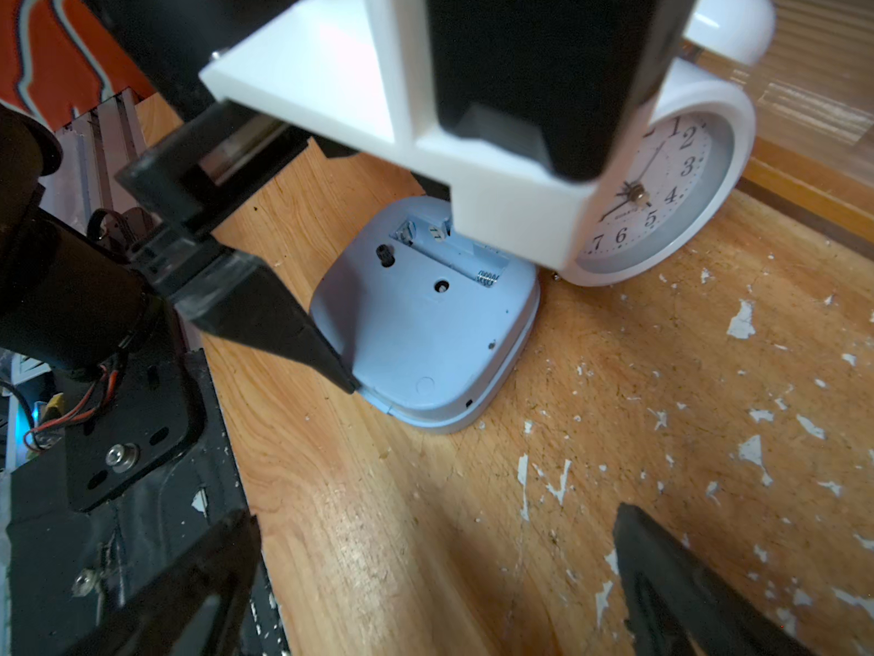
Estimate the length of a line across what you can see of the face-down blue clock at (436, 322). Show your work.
Physical size ~ 8.6 cm
Edge pixels: (341, 254), (508, 374)
Apparent size = sqrt((508 - 341)**2 + (374 - 254)**2) = 206 px
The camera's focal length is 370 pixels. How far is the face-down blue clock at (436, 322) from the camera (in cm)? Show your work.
Distance = focal length * physical size / apparent size = 370 * 8.6 / 206 = 15.4 cm
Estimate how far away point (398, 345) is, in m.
0.142
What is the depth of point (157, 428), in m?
0.196
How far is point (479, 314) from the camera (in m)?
0.141
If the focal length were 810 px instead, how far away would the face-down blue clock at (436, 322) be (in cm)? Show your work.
Distance = focal length * physical size / apparent size = 810 * 8.6 / 206 = 33.8 cm
